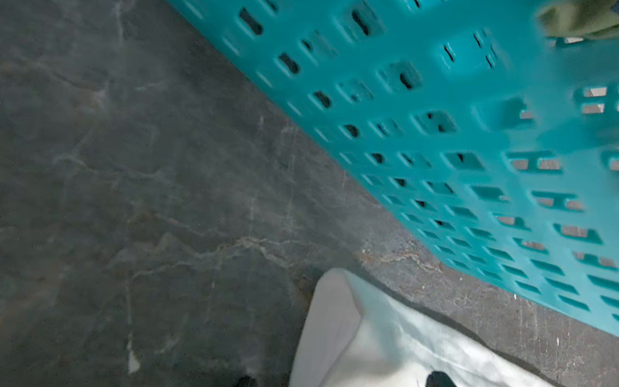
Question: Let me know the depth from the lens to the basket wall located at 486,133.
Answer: roughly 6.8 centimeters

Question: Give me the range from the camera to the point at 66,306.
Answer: roughly 7.8 centimeters

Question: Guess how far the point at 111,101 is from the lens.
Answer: roughly 8.7 centimeters

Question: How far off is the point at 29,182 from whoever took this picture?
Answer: roughly 7.7 centimeters

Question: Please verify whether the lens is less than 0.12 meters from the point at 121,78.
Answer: yes

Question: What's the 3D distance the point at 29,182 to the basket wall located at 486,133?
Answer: roughly 9.8 centimeters

